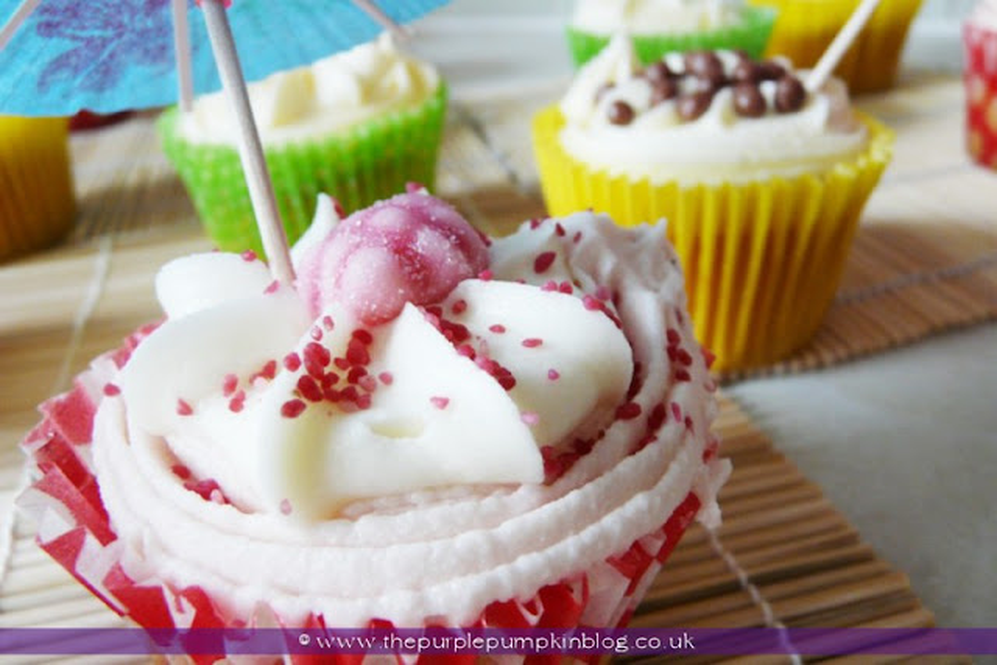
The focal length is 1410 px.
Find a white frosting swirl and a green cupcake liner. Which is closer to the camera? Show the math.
White frosting swirl: at (421, 524), depth ≈ 16.1 cm
Green cupcake liner: at (307, 170), depth ≈ 28.4 cm
Compare the depths: 16.1 < 28.4
Answer: white frosting swirl
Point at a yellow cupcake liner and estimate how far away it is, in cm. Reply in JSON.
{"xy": [736, 240], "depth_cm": 24.5}
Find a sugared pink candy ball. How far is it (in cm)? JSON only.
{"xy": [391, 259], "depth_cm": 17.3}
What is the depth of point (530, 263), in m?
0.18
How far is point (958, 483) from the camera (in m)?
0.23
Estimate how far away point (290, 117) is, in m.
0.28
